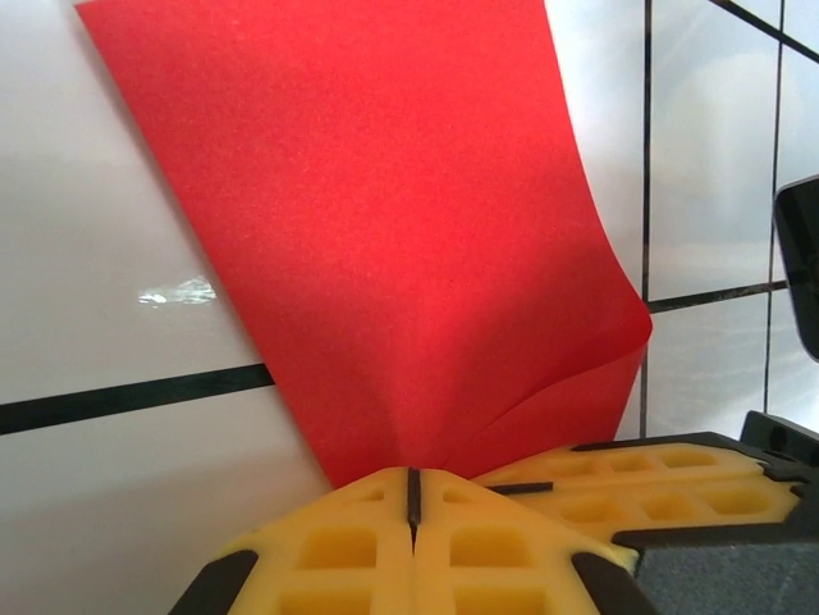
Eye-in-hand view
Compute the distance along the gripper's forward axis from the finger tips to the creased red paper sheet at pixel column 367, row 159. approx. 27 mm
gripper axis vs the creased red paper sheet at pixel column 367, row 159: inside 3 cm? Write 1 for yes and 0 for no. 0
